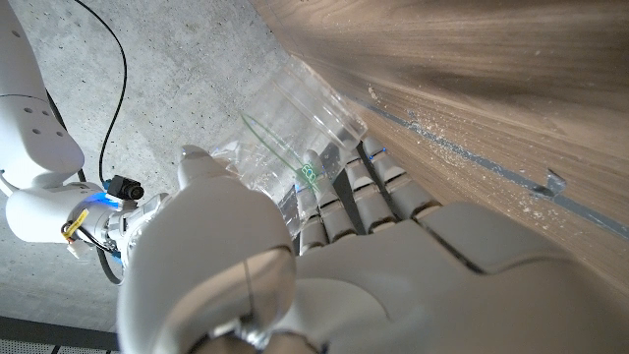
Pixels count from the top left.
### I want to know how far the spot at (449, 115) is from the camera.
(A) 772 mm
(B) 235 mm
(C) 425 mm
B

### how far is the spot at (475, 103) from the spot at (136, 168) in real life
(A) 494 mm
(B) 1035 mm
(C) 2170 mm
B

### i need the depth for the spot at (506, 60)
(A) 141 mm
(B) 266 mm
A

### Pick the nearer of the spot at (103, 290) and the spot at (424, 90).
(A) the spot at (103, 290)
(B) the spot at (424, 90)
B

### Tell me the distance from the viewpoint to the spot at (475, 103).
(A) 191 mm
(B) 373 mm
A

